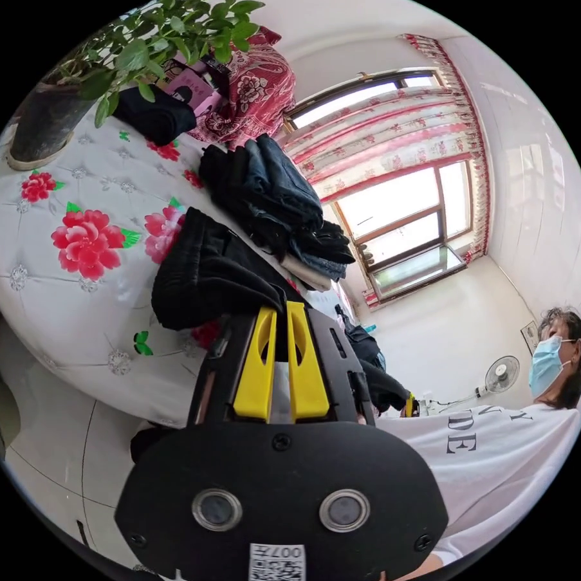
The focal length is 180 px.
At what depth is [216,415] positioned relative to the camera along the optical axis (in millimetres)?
53

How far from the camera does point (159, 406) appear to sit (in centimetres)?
20.5

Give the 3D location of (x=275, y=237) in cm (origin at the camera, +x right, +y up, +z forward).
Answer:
(-6.0, 22.3, 73.7)

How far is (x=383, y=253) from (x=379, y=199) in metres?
0.980

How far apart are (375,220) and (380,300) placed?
53.19 inches

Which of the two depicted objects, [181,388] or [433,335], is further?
[433,335]

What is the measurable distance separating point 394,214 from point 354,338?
2.160 meters

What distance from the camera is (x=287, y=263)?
0.902m

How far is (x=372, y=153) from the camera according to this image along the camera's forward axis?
1.595 meters

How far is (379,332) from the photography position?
9.403 ft

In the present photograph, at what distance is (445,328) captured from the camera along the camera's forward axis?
87.59 inches

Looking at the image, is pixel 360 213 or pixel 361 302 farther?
pixel 361 302

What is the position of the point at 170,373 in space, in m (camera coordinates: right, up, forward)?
(-0.202, -0.137, 0.243)

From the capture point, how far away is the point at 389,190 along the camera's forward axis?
2.192 metres

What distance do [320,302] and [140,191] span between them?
47.14 inches

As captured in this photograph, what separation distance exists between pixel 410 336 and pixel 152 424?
10.615ft

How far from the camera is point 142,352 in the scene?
0.709ft

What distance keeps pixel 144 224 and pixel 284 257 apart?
0.658 metres

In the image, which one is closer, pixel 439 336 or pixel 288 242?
pixel 288 242

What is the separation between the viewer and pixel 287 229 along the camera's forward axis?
0.789m

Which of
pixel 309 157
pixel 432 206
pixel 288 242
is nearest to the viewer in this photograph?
pixel 288 242

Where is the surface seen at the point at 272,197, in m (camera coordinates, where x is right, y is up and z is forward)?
(-0.063, 0.339, 0.616)

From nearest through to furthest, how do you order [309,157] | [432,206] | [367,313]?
[309,157]
[432,206]
[367,313]
